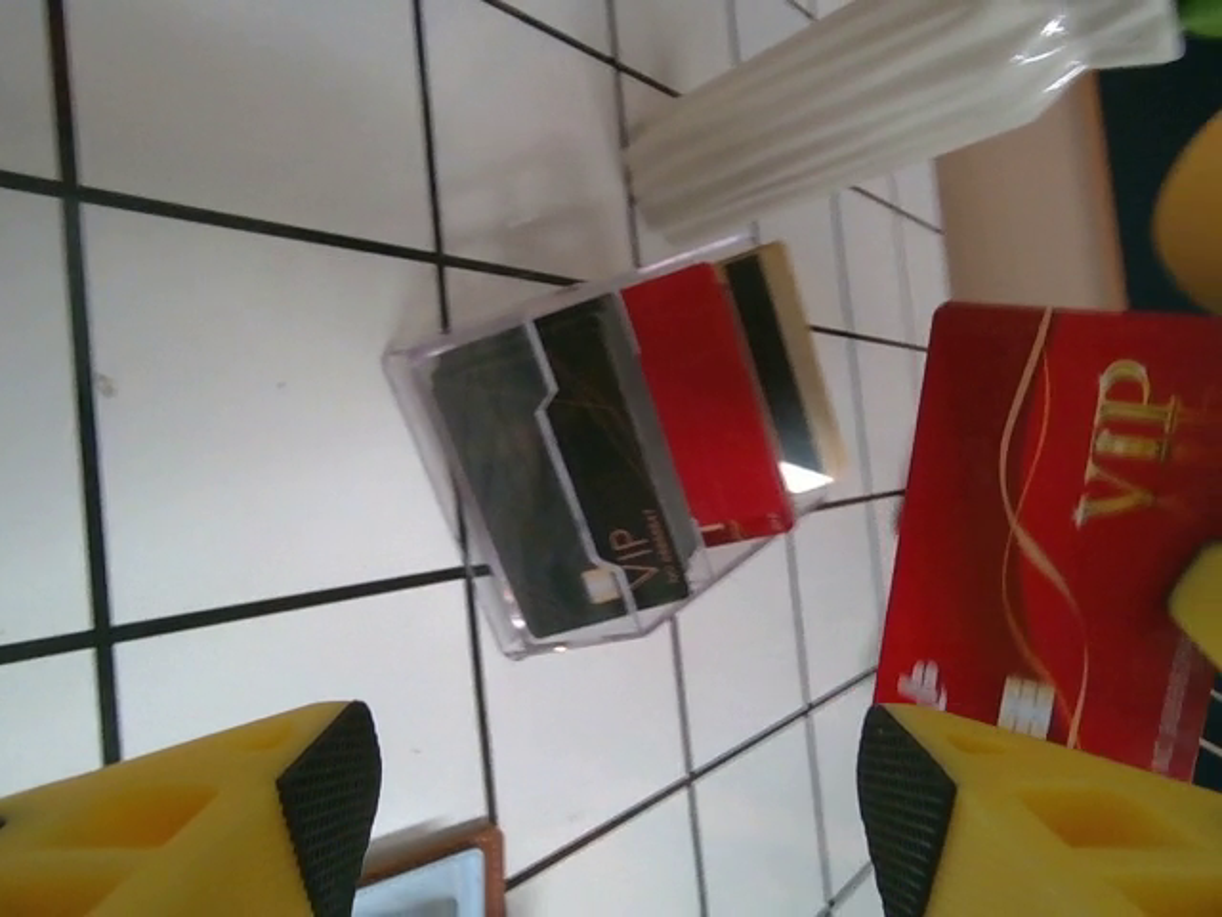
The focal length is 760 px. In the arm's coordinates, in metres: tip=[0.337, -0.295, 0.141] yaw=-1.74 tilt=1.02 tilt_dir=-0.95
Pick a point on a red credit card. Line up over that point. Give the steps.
Red credit card: pixel (1043, 516)
Spot straight below the gripper: (204, 673)
Offset right in the picture ≈ 0.081 m
Offset up in the picture ≈ 0.031 m
Picture right, in the arm's axes = (cos(yaw), sin(yaw)) = (cos(-1.74), sin(-1.74)) = (-0.168, -0.986)
Picture up, in the arm's axes = (-sin(yaw), cos(yaw)) = (0.986, -0.168)
Move = offset right × picture right + offset up × picture up = 0.081 × (-0.168, -0.986) + 0.031 × (0.986, -0.168) = (0.017, -0.085) m
Target = tip + move = (0.337, -0.295) + (0.017, -0.085) = (0.354, -0.380) m
Length of the move = √(0.017² + (-0.085)²) = 0.087 m
Lined up to begin with (within 0.02 m)? 0.087 ≥ 0.02, so no
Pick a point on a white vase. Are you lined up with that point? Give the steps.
White vase: pixel (860, 96)
Spot straight below the gripper: (204, 673)
Offset right in the picture ≈ 0.148 m
Offset up in the picture ≈ 0.181 m
Picture right, in the arm's axes = (cos(yaw), sin(yaw)) = (cos(-1.74), sin(-1.74)) = (-0.168, -0.986)
Picture up, in the arm's axes = (-sin(yaw), cos(yaw)) = (0.986, -0.168)
Move = offset right × picture right + offset up × picture up = 0.148 × (-0.168, -0.986) + 0.181 × (0.986, -0.168) = (0.154, -0.176) m
Target = tip + move = (0.337, -0.295) + (0.154, -0.176) = (0.491, -0.471) m
Length of the move = √(0.154² + (-0.176)²) = 0.234 m
Lined up (within 0.02 m)? 0.234 ≥ 0.02, so no
